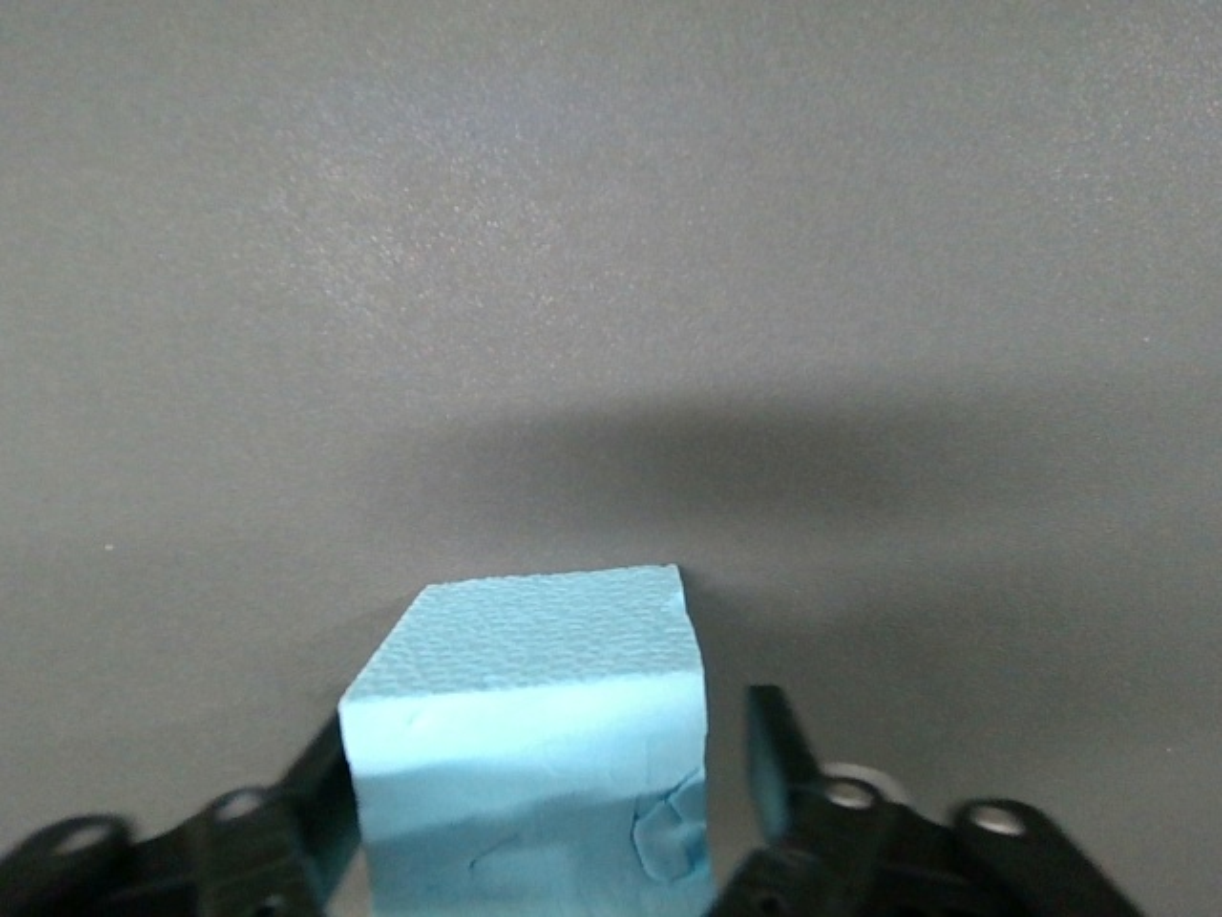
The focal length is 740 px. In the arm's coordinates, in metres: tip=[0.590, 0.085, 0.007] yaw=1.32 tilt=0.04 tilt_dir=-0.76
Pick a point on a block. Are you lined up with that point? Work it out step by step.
Block: pixel (526, 747)
Where the gripper would land: (570, 746)
Gap right in the picture ≈ -0.002 m
Gap up in the picture ≈ 0.025 m
Picture right, in the arm's axes = (cos(yaw), sin(yaw)) = (cos(1.32), sin(1.32)) = (0.248, 0.969)
Picture up, in the arm's axes = (-sin(yaw), cos(yaw)) = (-0.969, 0.248)
Move = gap right × picture right + gap up × picture up = -0.002 × (0.248, 0.969) + 0.025 × (-0.969, 0.248) = (-0.025, 0.004) m
Target = tip + move = (0.590, 0.085) + (-0.025, 0.004) = (0.565, 0.089) m
Distance to move = √((-0.025)² + 0.004²) = 0.025 m
Lined up (within 0.02 m)? 0.025 ≥ 0.02, so no
